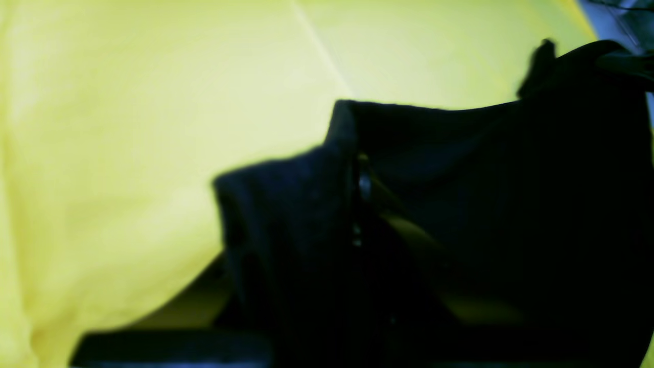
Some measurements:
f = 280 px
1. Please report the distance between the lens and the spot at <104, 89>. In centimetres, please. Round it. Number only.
17
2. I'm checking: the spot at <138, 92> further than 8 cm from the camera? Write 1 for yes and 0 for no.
1
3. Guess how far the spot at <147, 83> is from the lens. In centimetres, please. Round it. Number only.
17
